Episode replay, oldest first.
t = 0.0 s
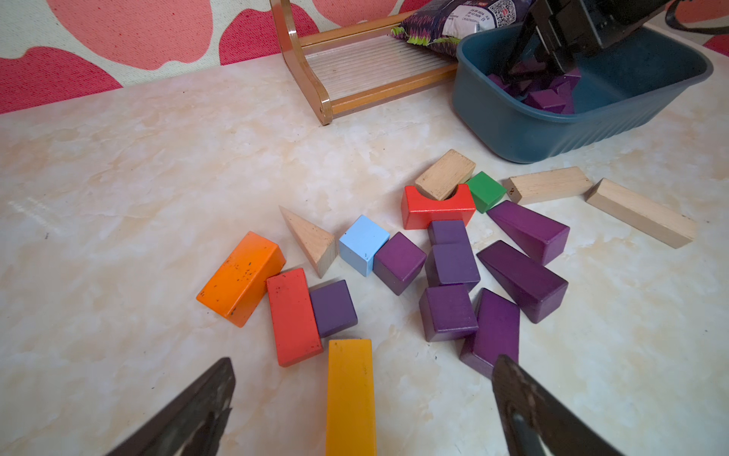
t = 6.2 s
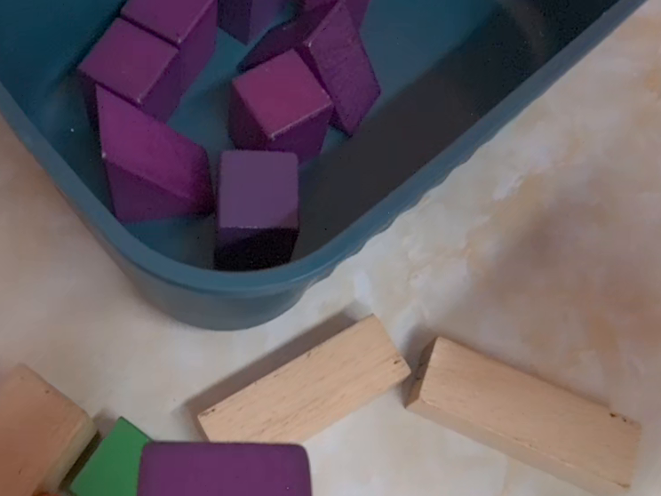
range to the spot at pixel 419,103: 28.6 centimeters
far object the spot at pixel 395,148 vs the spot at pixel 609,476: the spot at pixel 395,148
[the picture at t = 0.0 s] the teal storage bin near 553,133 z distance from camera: 24.0 centimeters
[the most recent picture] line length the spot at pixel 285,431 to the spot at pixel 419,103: 15.3 centimeters
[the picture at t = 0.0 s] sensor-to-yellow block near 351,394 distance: 15.8 centimeters
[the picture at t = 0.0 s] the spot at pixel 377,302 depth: 20.5 centimeters
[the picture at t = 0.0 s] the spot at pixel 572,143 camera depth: 26.4 centimeters
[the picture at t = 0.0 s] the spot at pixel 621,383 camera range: 17.3 centimeters
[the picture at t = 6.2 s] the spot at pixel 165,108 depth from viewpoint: 24.7 centimeters
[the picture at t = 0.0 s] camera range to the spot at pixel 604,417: 16.4 centimeters
